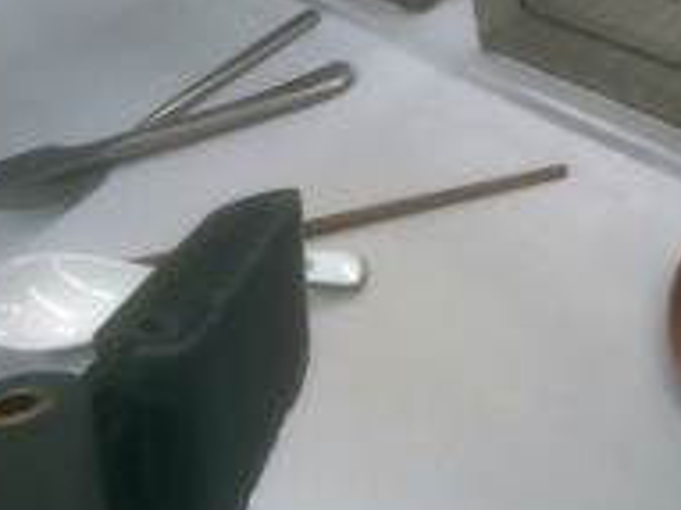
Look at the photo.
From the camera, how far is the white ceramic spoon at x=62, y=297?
29.7 centimetres
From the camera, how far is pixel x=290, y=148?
34.3 centimetres
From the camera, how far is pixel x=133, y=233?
33.2 centimetres
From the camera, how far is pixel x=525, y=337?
25.1 centimetres
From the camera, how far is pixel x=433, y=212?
29.7 centimetres
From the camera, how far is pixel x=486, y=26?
34.1 centimetres
